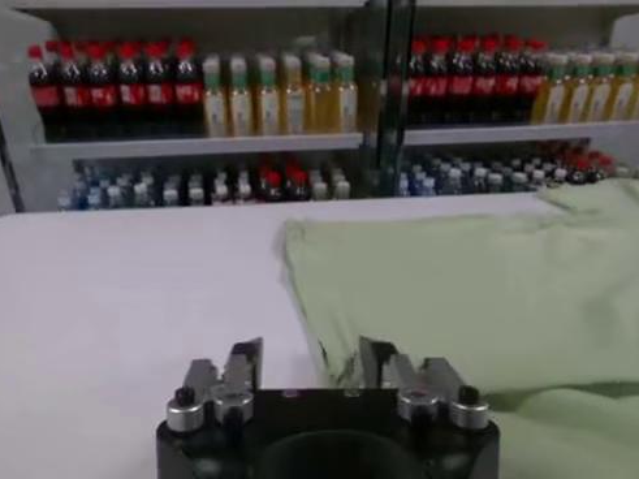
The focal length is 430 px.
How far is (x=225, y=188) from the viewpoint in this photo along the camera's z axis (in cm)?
122.3

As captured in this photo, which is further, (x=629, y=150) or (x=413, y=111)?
(x=629, y=150)

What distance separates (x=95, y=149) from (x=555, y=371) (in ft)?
3.711

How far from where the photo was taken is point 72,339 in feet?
0.936

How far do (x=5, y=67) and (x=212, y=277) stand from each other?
102.2 centimetres

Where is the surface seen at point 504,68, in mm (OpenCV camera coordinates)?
(515, -479, 1250)

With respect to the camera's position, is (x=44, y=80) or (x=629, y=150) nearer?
(x=44, y=80)

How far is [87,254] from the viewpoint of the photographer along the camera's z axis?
0.390 meters

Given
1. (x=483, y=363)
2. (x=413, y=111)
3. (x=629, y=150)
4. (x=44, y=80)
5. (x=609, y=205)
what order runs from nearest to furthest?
(x=483, y=363), (x=609, y=205), (x=44, y=80), (x=413, y=111), (x=629, y=150)

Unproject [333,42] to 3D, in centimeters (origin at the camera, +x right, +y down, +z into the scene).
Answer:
(4.1, -61.0, 134.5)

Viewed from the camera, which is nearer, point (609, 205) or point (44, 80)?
point (609, 205)

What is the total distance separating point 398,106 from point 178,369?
3.246 feet

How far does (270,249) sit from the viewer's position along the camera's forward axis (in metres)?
0.415

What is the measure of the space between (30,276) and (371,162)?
95.6 centimetres

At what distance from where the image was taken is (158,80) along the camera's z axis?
1.073 metres

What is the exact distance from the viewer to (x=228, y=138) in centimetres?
114.0

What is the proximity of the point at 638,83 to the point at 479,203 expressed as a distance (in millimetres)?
1159

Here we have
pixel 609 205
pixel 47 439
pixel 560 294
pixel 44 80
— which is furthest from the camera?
pixel 44 80

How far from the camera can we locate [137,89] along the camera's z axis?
1.069 m

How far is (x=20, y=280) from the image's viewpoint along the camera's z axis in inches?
13.66

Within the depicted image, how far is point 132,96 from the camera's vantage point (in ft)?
3.518

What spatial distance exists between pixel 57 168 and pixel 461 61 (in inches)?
47.42

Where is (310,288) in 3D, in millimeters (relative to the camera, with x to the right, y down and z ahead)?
(-8, 40, 354)
